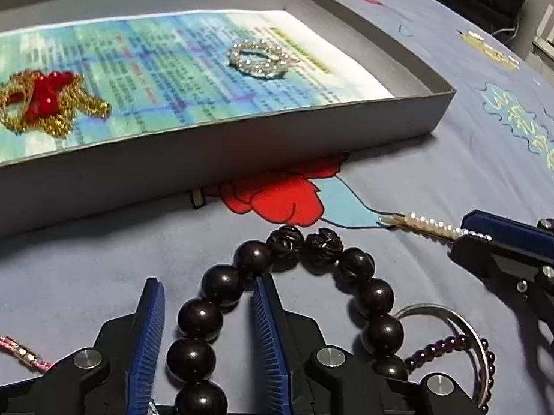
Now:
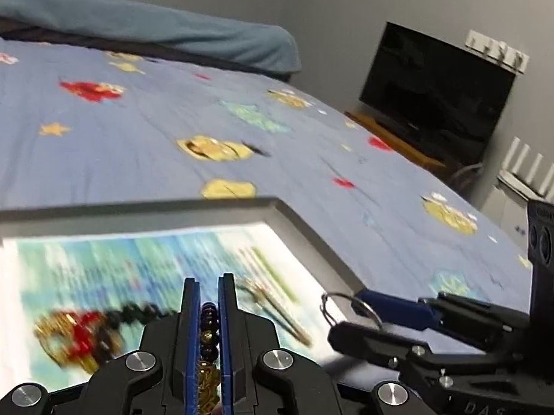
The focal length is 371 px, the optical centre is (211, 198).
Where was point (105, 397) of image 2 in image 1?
on the gripper
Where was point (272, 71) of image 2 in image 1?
out of view
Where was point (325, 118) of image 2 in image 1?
out of view
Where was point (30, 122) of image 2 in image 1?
out of view
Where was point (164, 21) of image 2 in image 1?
out of view
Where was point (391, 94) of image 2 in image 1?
out of view
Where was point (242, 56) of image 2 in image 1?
out of view
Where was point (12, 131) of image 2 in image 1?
out of view
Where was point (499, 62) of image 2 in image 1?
out of view
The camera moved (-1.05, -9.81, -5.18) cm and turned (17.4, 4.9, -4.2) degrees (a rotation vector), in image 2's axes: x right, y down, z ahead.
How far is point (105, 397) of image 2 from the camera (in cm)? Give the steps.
In image 1: it moves with the camera, so can't triangulate
Depth by eye ≈ 6.7 cm
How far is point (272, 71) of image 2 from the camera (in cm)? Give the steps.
In image 1: out of view, so can't triangulate
Depth by eye ≈ 124.5 cm
